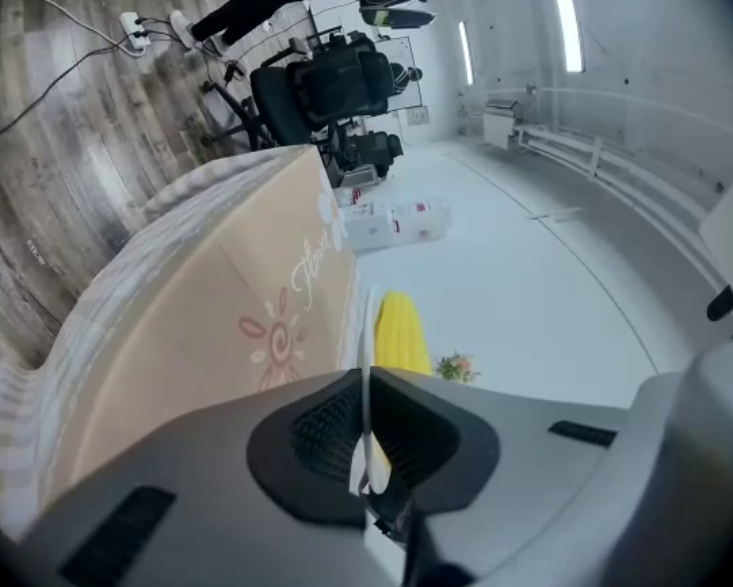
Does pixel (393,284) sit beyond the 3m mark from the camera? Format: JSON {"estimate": false}
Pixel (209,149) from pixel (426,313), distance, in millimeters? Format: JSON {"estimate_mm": 1533}
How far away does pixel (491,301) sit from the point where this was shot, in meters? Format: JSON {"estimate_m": 1.064}
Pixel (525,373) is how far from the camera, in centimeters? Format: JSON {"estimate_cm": 77.5}
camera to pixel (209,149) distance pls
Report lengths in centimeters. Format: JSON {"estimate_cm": 78.3}
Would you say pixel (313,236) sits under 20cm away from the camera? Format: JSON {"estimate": false}
